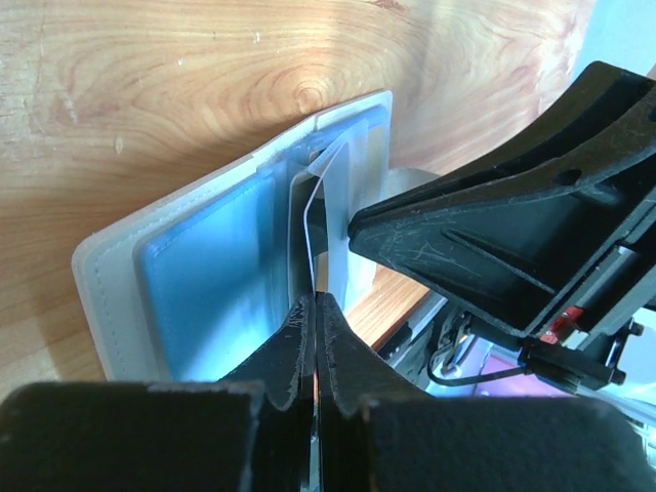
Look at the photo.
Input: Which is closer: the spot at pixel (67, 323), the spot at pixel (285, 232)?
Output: spot at pixel (67, 323)
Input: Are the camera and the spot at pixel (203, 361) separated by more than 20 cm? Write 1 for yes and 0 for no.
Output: 0
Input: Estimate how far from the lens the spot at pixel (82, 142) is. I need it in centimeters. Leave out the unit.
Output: 9.9
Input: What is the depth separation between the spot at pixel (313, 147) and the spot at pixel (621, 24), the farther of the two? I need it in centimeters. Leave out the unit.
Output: 40.4
